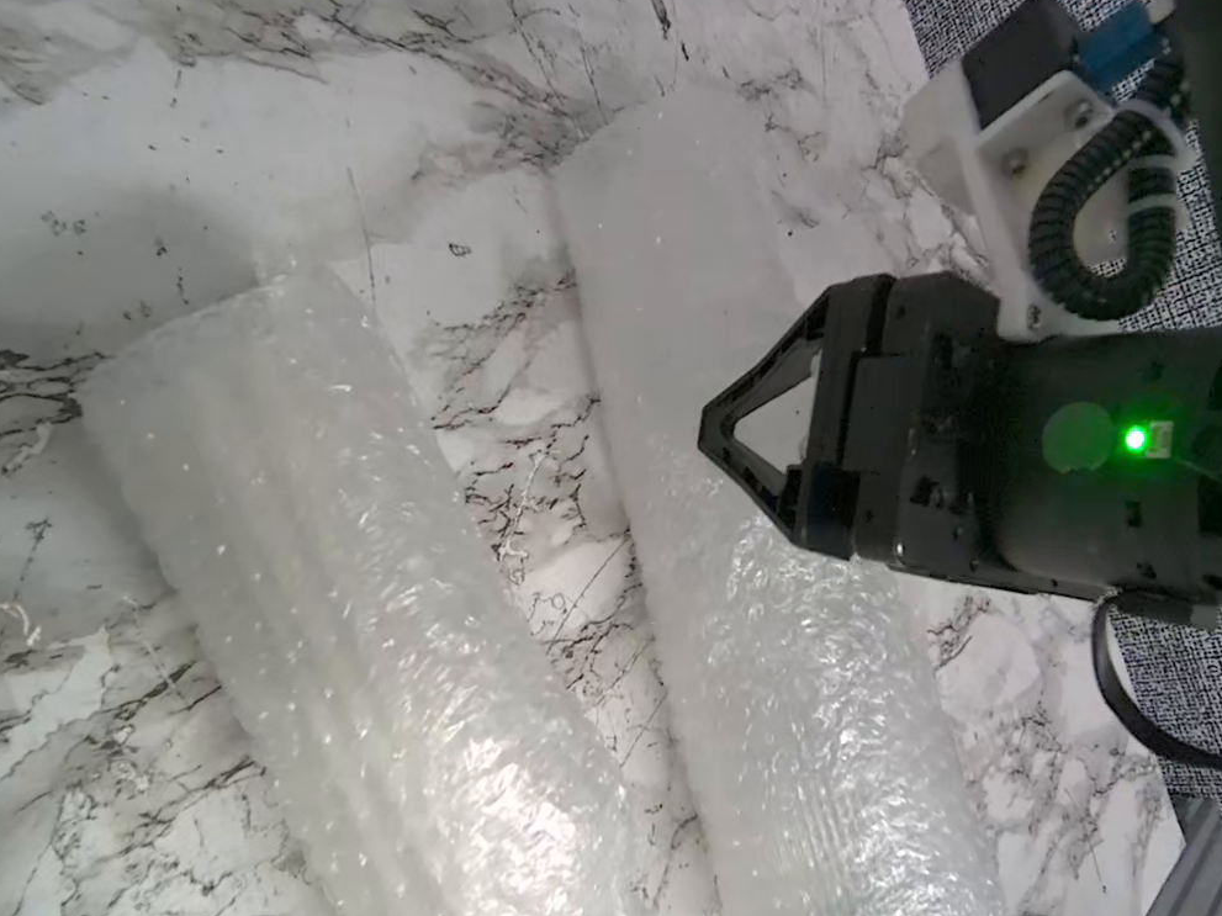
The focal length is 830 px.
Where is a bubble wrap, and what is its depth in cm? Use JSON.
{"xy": [435, 761], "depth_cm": 18.8}
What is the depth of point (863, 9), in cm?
56.6
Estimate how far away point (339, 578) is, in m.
0.185
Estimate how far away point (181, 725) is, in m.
0.212
